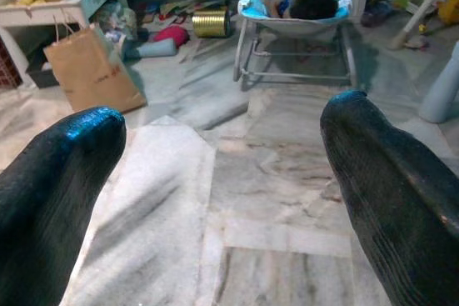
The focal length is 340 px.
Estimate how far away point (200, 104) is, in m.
1.374
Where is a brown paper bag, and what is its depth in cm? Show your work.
Pixel: (93, 78)
Edges: (65, 93), (121, 61)
Apparent size = sqrt((121 - 65)**2 + (93 - 61)**2) = 64 px
Actual size ~ 25.3 cm
Depth = focal length * actual size / apparent size = 340 * 25.3 / 64 = 134.4 cm
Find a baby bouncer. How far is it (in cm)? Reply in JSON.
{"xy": [324, 31], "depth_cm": 114.5}
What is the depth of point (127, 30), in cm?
167.8
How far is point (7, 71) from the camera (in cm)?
162.5
